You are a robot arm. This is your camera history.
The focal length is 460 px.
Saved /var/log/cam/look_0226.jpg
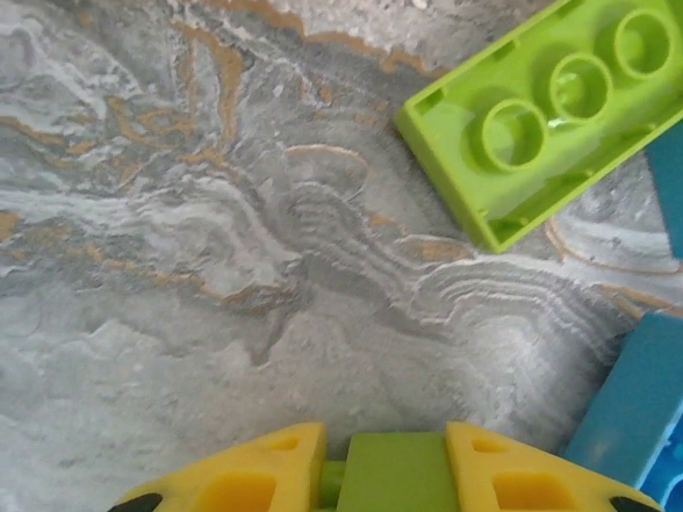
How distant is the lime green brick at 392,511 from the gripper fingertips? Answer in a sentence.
I estimate 23 millimeters.
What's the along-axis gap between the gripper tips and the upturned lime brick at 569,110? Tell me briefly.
Around 26 millimeters forward.
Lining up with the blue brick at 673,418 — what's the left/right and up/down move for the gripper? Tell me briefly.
Roughly 53 millimeters right and 13 millimeters up.
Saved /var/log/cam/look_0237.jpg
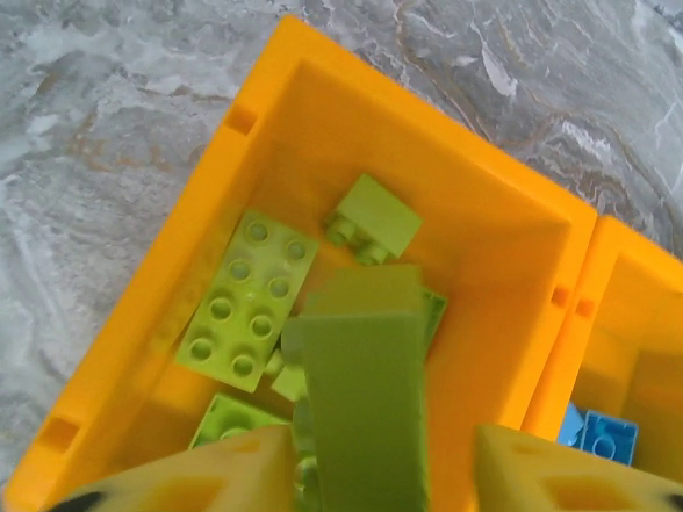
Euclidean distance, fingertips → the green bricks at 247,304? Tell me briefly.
Looks like 97 millimeters.
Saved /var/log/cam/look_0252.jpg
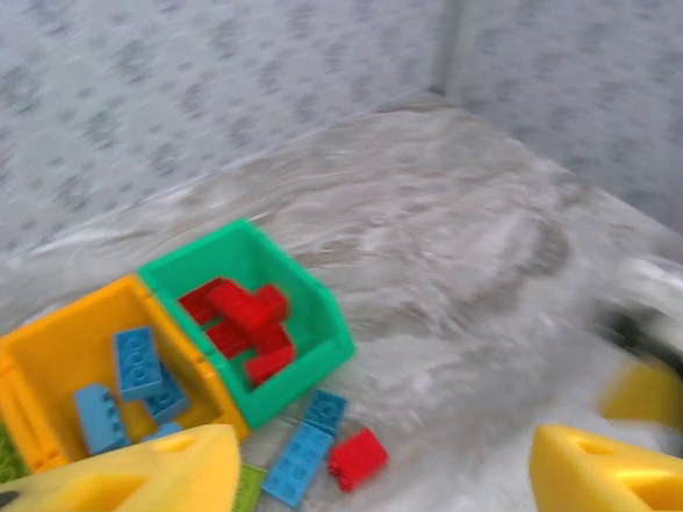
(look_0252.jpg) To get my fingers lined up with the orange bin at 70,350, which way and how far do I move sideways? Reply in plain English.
282 millimeters left to line up with the orange bin at 70,350.
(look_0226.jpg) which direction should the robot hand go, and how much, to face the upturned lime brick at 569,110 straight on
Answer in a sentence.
You'd go 36 millimeters right and 63 millimeters up.
